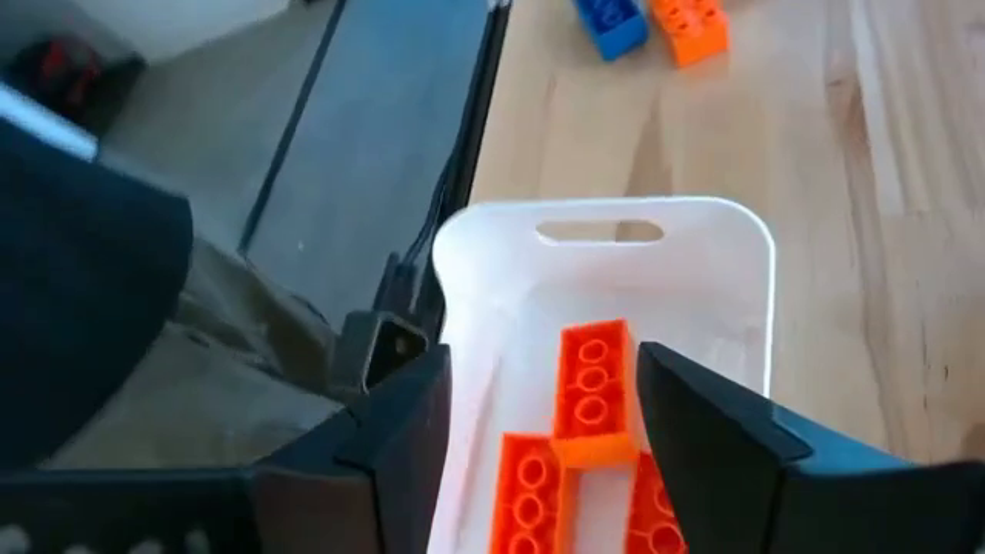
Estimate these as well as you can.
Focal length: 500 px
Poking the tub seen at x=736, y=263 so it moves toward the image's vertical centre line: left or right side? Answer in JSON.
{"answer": "right"}
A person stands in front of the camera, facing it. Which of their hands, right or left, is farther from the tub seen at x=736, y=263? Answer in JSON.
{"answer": "right"}
